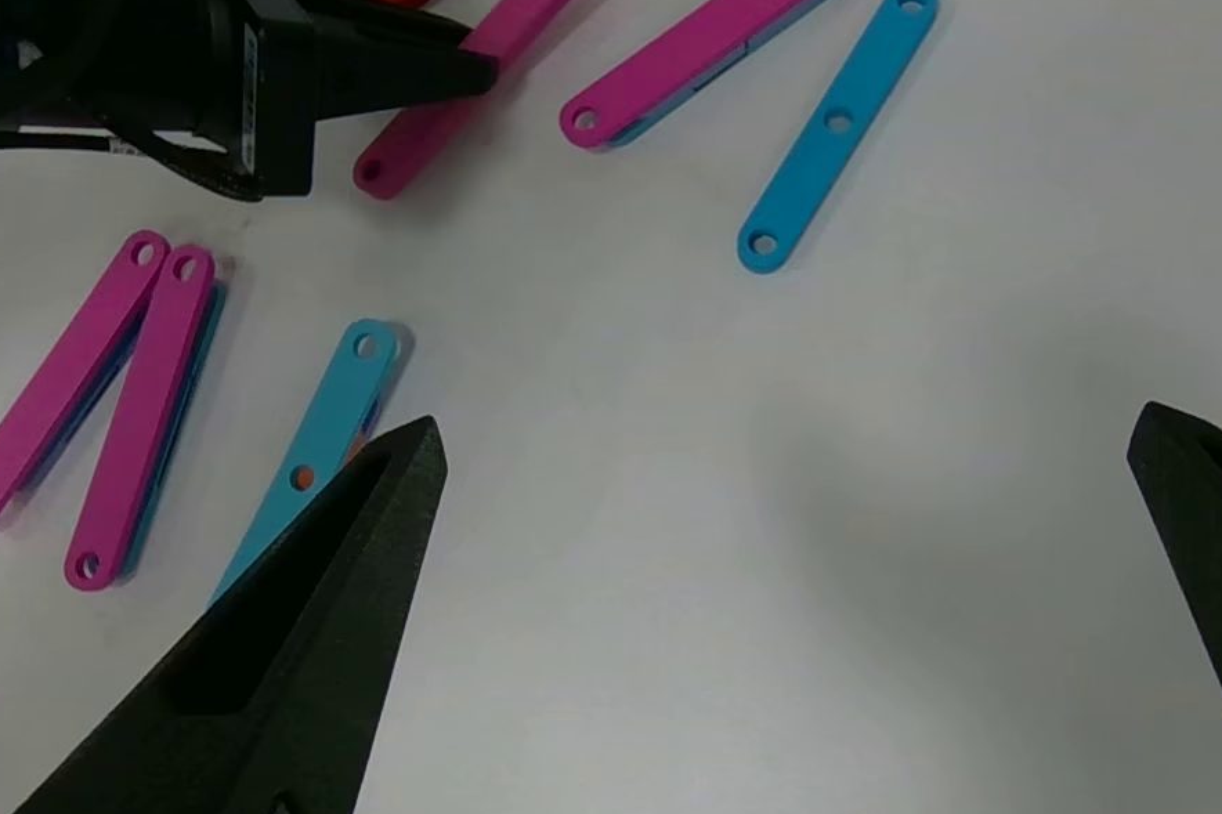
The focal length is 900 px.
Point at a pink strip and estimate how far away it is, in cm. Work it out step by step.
Location: (137, 436)
Endpoints: (87, 589), (197, 249)
Size in the image = sqrt((197 - 87)^2 + (589 - 249)^2) = 357 px
Actual size ≈ 12.7 cm
Depth = focal length * actual size / size in the image = 900 * 12.7 / 357 = 32.0 cm
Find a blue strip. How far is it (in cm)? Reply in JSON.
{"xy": [819, 156], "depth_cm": 30.3}
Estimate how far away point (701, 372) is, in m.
0.302
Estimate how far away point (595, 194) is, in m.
0.321
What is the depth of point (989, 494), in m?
0.280
